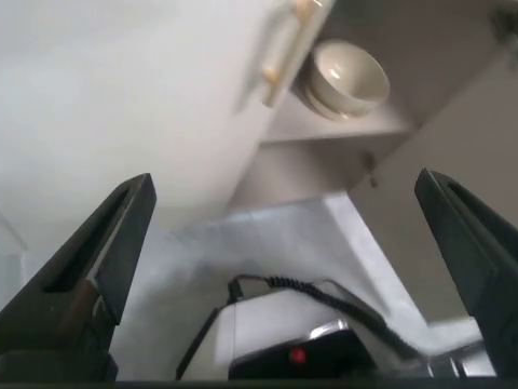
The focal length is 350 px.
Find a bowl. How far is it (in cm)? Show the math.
Location: (350, 79)
Endpoints: (343, 117), (354, 45)
Apparent size = √((354 - 343)² + (117 - 45)²) = 73 px
Actual size ≈ 14.9 cm
Depth = focal length × actual size / apparent size = 350 × 14.9 / 73 = 71.4 cm
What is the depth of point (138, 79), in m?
0.367
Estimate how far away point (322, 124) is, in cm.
67.2
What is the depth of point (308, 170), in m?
1.009
